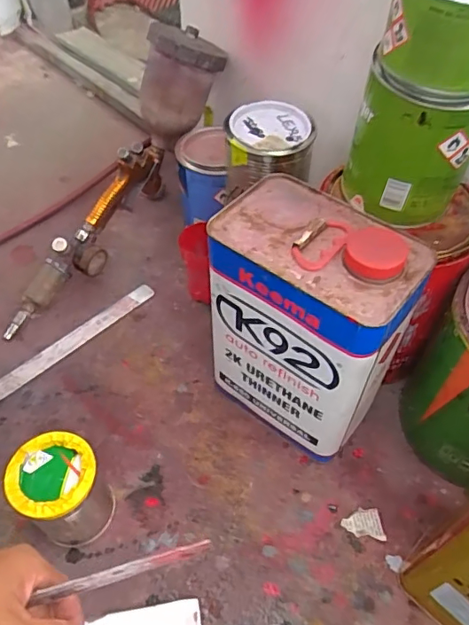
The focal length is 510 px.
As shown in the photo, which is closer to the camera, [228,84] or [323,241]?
[323,241]

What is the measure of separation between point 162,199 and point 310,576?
58.4cm

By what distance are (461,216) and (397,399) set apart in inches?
8.94

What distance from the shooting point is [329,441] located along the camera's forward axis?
0.506m

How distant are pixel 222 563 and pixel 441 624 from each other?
0.209 metres

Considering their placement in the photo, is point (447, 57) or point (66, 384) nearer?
point (447, 57)

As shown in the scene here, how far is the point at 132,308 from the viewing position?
0.684m

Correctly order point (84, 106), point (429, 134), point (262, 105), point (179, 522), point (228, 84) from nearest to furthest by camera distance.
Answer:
point (429, 134)
point (179, 522)
point (262, 105)
point (228, 84)
point (84, 106)

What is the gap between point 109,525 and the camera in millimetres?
512

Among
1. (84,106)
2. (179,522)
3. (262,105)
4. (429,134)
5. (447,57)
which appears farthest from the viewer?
(84,106)

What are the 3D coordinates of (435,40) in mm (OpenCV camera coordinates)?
(137, -185, 352)

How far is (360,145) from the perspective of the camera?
1.497ft

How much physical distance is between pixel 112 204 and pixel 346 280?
1.408ft

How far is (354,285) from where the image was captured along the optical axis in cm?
38.4

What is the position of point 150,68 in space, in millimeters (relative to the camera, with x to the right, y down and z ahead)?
(-113, -326, 693)

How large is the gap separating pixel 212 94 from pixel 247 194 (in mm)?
375

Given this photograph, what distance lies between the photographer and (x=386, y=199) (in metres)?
0.468

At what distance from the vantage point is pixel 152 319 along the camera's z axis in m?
0.675

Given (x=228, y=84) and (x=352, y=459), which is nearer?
(x=352, y=459)

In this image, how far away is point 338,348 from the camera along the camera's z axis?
39.0cm

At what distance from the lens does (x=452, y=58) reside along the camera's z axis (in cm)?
36.2

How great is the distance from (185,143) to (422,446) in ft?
1.602

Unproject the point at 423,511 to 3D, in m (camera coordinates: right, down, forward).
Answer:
(0.198, 0.208, 0.525)
